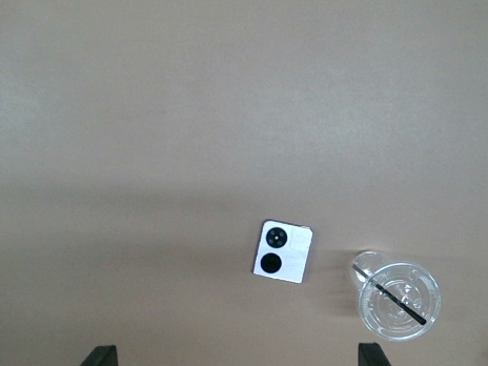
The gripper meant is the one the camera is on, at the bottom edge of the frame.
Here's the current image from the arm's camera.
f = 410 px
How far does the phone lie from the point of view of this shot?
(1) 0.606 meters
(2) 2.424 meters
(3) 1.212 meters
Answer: 1
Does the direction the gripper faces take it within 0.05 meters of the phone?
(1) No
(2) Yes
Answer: 1
